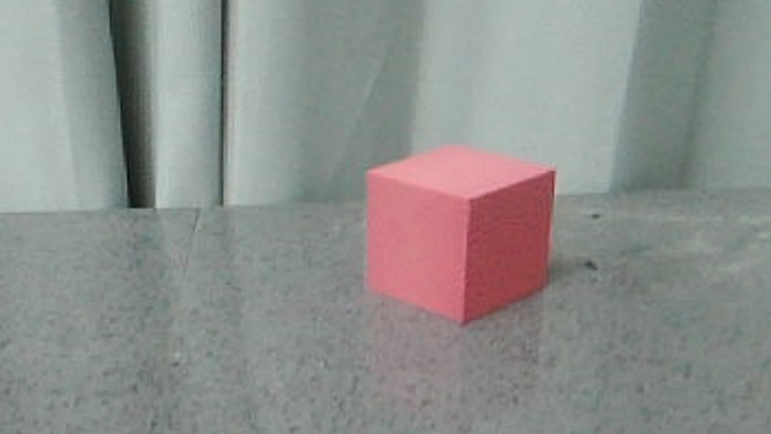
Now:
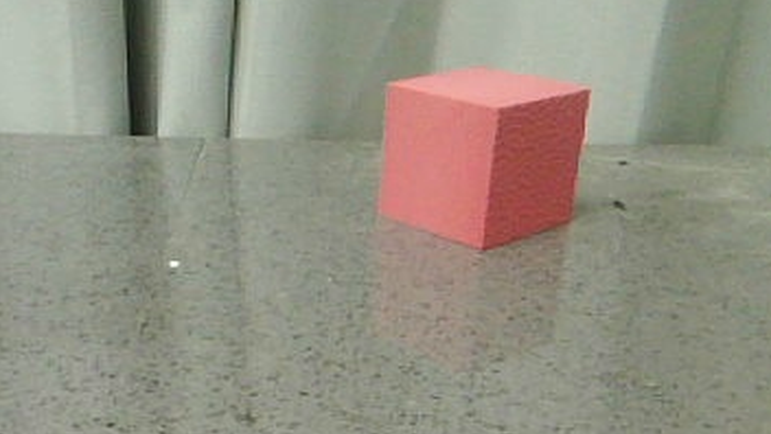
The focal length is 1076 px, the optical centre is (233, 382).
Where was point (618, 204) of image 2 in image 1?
[590, 265]
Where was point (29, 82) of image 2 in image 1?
[31, 164]
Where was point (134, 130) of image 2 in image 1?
[133, 199]
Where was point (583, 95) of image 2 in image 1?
[549, 175]
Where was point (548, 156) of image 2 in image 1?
[520, 232]
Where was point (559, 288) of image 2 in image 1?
[534, 362]
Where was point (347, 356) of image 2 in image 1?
out of view
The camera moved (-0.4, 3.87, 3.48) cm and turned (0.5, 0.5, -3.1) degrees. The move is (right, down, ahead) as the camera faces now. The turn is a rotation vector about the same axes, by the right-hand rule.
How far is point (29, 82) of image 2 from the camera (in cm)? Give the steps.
In image 1: (31, 164)
Lens distortion: small
Corrected for the turn = (31, 164) rotated by (-0.5, -0.5, 3.1) degrees = (33, 163)
Shift in y = 163 − 82 = 81 px
Pixels from centre = 163 − 382 = -219 px
Depth = (focal length × move down − pixels from centre × move ahead) / shift = (1076 × 3.87 − (-219) × 3.48) / 81 = (4164.12 − (-762.12)) / 81 = 4926.24 / 81 = 60.8 cm
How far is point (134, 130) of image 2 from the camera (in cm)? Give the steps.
In image 1: (133, 199)
Lens distortion: small
Corrected for the turn = (133, 199) rotated by (-0.5, -0.5, 3.1) degrees = (133, 203)
Shift in y = 203 − 130 = 73 px
Pixels from centre = 203 − 382 = -179 px
Depth = (focal length × move down − pixels from centre × move ahead) / shift = (1076 × 3.87 − (-179) × 3.48) / 73 = (4164.12 − (-622.92)) / 73 = 4787.04 / 73 = 65.6 cm
